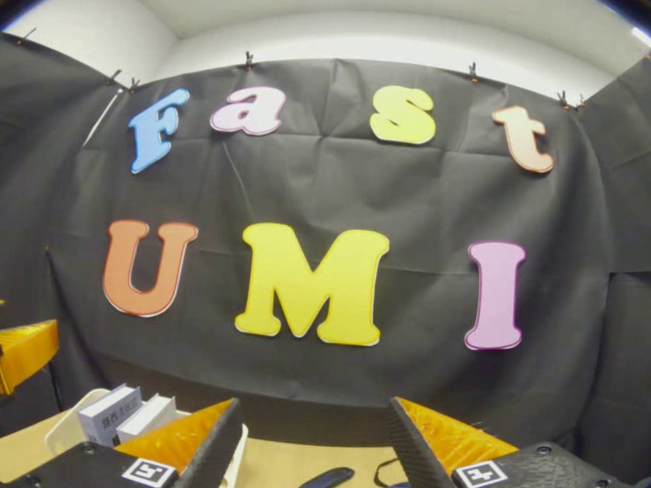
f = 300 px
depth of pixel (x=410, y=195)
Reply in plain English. The depth at pixel (x=410, y=195) is 76.4 centimetres.
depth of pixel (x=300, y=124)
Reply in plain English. The depth at pixel (x=300, y=124) is 85.5 centimetres.
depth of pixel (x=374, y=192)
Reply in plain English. The depth at pixel (x=374, y=192) is 77.3 centimetres.
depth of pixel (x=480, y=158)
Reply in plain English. The depth at pixel (x=480, y=158) is 75.8 centimetres.
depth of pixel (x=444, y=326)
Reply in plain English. The depth at pixel (x=444, y=326) is 66.4 centimetres.
